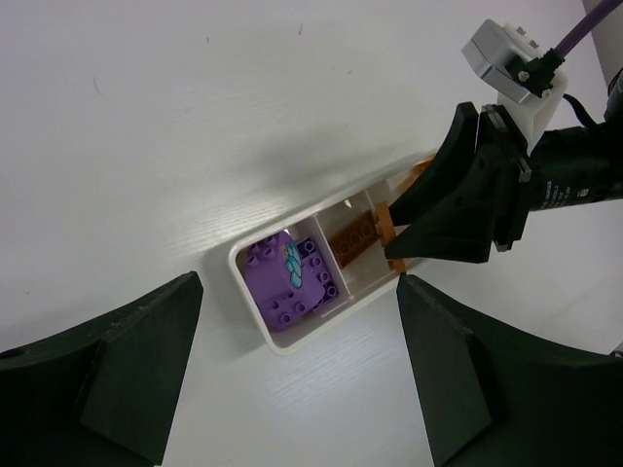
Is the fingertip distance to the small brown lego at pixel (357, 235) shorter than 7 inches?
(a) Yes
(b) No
b
